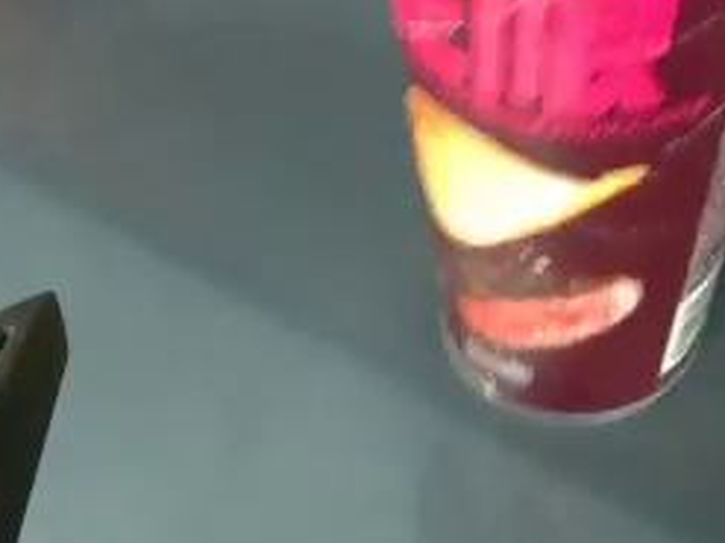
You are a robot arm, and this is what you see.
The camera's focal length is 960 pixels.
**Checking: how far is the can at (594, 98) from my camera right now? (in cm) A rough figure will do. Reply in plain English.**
Maybe 14 centimeters.

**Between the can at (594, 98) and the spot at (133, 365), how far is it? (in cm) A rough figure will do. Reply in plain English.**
Just about 17 centimeters.

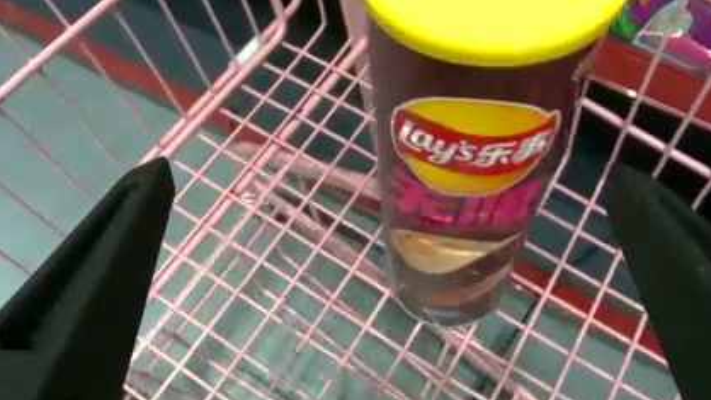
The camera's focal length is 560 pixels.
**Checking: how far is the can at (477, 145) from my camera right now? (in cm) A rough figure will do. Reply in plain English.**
Maybe 16 centimeters.

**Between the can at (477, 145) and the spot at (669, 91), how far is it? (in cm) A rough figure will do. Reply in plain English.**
Just about 41 centimeters.

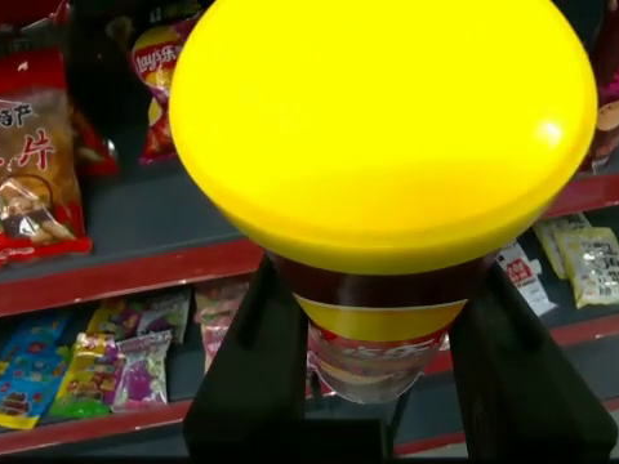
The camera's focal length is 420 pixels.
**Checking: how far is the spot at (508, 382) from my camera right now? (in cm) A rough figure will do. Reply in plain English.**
Maybe 6 centimeters.

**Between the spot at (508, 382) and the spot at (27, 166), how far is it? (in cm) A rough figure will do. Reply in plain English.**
Just about 59 centimeters.

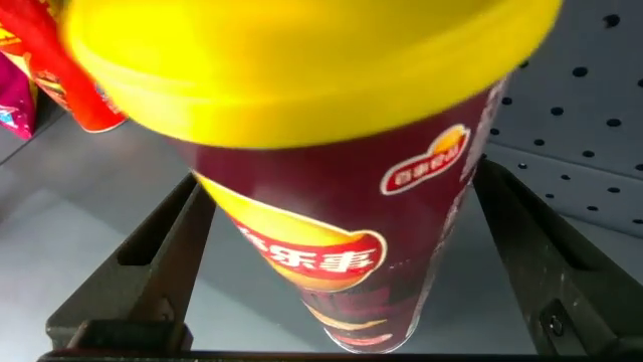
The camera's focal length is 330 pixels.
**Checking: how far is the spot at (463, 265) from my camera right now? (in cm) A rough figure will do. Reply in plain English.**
Maybe 23 centimeters.

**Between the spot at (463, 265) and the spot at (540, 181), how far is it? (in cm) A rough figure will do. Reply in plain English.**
Just about 8 centimeters.

